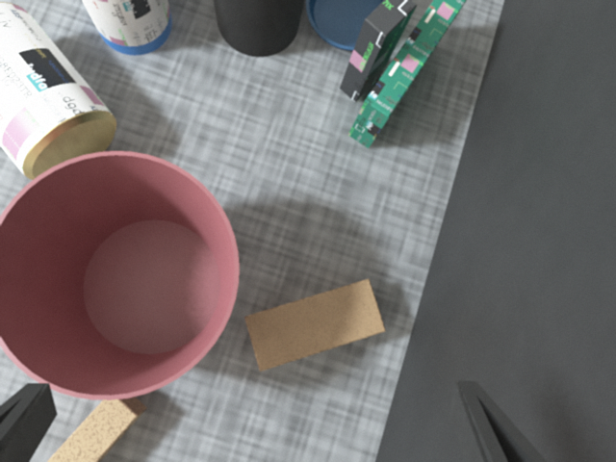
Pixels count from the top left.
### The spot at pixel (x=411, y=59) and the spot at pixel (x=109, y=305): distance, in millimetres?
288

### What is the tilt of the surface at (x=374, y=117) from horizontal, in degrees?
90

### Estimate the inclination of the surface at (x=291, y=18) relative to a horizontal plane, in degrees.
88

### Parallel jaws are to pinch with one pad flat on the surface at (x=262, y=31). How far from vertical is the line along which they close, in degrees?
89

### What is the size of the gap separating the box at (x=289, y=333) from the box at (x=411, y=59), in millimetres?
111

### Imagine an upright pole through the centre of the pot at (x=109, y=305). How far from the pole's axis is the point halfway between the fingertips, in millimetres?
87

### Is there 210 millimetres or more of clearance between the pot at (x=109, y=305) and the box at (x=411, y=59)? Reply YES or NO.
NO

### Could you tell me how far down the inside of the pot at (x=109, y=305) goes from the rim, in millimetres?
117

